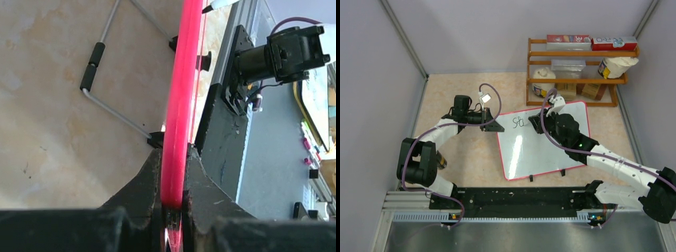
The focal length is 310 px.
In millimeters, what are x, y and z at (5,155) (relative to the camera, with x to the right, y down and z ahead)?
(-124, 22, 238)

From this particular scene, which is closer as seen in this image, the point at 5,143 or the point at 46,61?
the point at 5,143

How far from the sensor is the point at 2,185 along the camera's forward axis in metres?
0.234

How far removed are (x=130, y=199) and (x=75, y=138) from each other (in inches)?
8.55

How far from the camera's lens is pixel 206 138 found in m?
0.472

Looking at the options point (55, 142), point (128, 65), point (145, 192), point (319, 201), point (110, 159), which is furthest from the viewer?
point (319, 201)

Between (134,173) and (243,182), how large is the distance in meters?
0.268

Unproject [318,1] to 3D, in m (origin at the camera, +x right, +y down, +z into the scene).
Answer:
(0.389, -0.320, 0.787)

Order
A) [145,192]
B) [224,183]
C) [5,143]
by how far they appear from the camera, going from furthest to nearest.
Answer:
1. [224,183]
2. [5,143]
3. [145,192]

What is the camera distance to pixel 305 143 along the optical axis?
896 mm

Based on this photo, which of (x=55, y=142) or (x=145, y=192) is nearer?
(x=145, y=192)

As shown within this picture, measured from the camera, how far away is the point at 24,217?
0.035m

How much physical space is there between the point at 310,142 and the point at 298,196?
7.91 inches

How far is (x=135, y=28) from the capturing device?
37.7cm

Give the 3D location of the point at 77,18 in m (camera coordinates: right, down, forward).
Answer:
(-0.091, -0.108, 0.308)

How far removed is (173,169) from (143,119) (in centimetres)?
28.9

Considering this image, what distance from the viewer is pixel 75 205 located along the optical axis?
11.10 inches

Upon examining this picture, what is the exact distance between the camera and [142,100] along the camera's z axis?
0.372 m

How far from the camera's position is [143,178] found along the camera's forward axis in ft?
0.344

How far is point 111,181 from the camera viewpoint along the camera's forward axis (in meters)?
0.319

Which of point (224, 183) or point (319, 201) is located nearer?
point (224, 183)

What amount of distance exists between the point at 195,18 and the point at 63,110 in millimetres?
220

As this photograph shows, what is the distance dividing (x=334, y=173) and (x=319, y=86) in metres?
2.072
